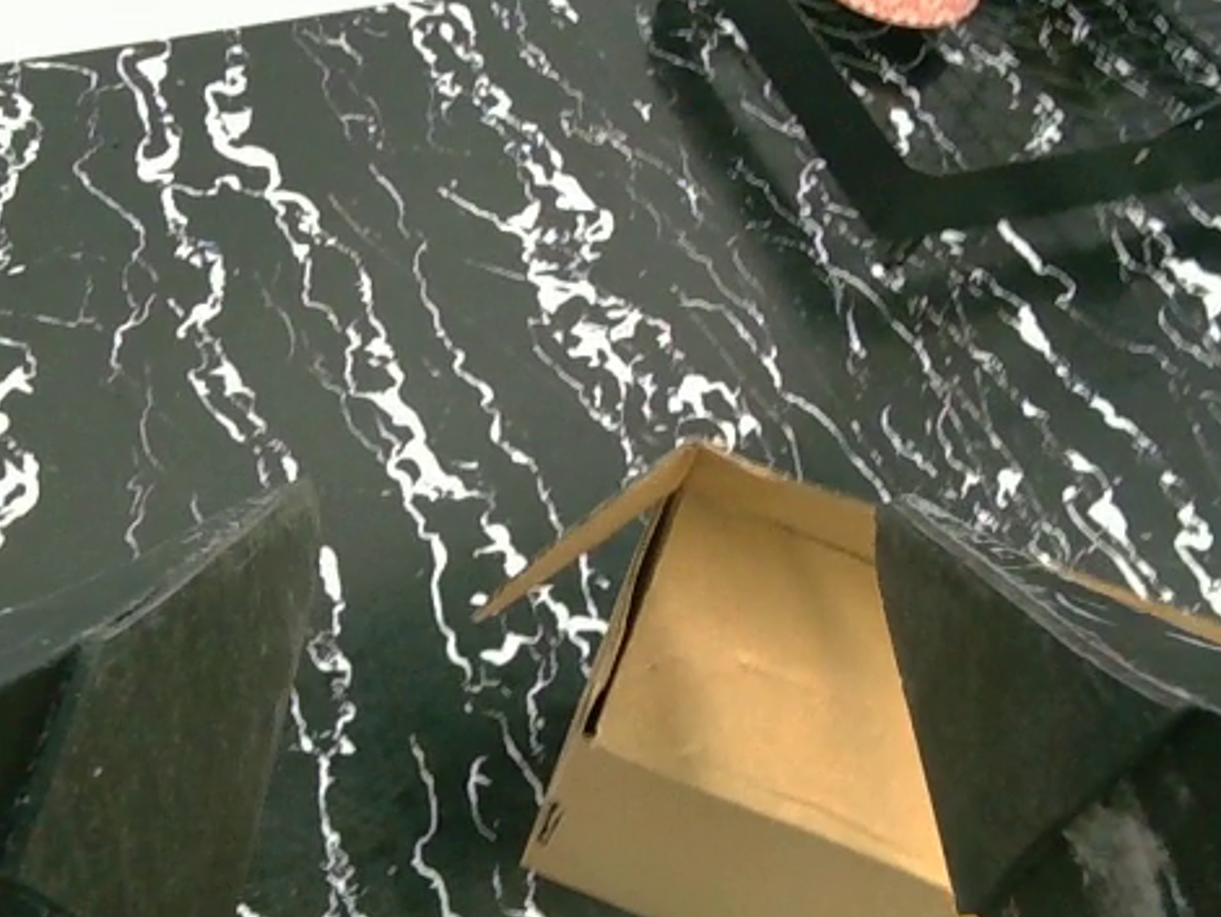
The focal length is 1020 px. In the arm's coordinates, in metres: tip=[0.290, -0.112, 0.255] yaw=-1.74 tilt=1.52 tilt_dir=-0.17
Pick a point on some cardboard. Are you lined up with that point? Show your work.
Cardboard: pixel (741, 791)
Where the gripper would land, going straight down: (504, 873)
Gap right in the picture ~ 0.036 m
Gap up in the picture ~ -0.020 m, ignoring height (the point only appears above the landing spot because of the viewpoint)
Picture right, in the arm's axes = (cos(yaw), sin(yaw)) = (cos(-1.74), sin(-1.74)) = (-0.168, -0.986)
Picture up, in the arm's axes = (-sin(yaw), cos(yaw)) = (0.986, -0.168)
Move = gap right * picture right + gap up * picture up = 0.036 * (-0.168, -0.986) + (-0.020) * (0.986, -0.168) = (-0.026, -0.032) m
Target = tip + move = (0.290, -0.112) + (-0.026, -0.032) = (0.264, -0.144) m
Length of the move = sqrt((-0.026)**2 + (-0.032)**2) = 0.041 m
Lined up (within 0.02 m)? 0.041 >= 0.02, so no
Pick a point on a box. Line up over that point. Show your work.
Box: pixel (874, 733)
Where the gripper would land, going straight down: (504, 873)
Gap right in the picture ~ 0.063 m
Gap up in the picture ~ -0.008 m, ignoring height (the point only appears above the landing spot because of the viewpoint)
Picture right, in the arm's axes = (cos(yaw), sin(yaw)) = (cos(-1.74), sin(-1.74)) = (-0.168, -0.986)
Picture up, in the arm's axes = (-sin(yaw), cos(yaw)) = (0.986, -0.168)
Move = gap right * picture right + gap up * picture up = 0.063 * (-0.168, -0.986) + (-0.008) * (0.986, -0.168) = (-0.018, -0.061) m
Target = tip + move = (0.290, -0.112) + (-0.018, -0.061) = (0.272, -0.173) m
Length of the move = sqrt((-0.018)**2 + (-0.061)**2) = 0.064 m
Already lined up (within 0.02 m)? 0.064 >= 0.02, so no
